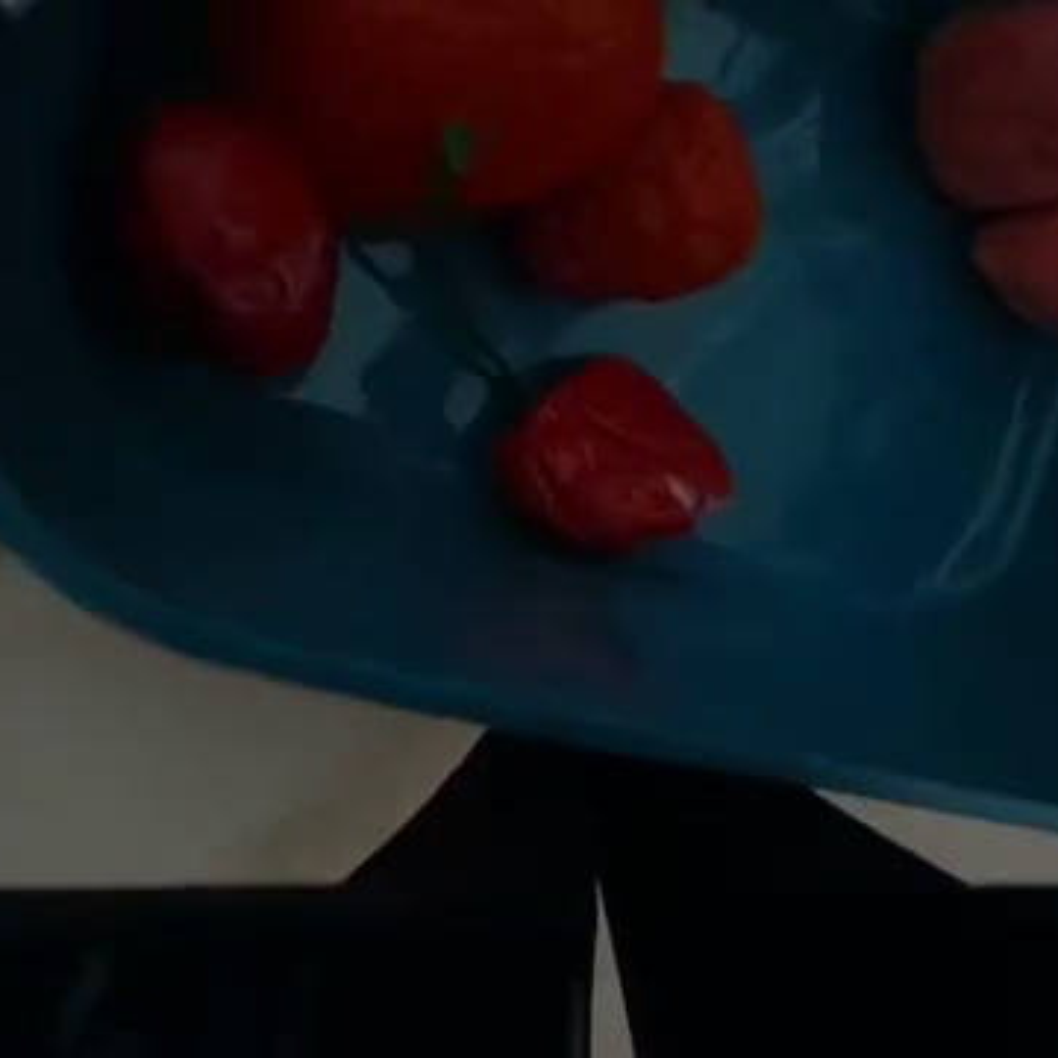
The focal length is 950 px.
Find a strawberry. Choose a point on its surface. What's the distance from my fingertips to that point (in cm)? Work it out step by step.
Where the fingertips would meet: at (585, 704), depth ≈ 11.0 cm
Strawberry: at (645, 236), depth ≈ 10.7 cm
Forward = object depth - fingertip depth = 10.7 - 11.0 = -0.3 cm
Right of the fingertips ≈ 0.7 cm
Down from the fingertips ≈ -5.3 cm
Distance = √(forward² + right² + down²) = √((-0.3)² + 0.7² + (-5.3)²) = 5.4 cm
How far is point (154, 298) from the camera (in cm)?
9.5
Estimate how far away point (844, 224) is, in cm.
13.6
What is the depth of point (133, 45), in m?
0.098
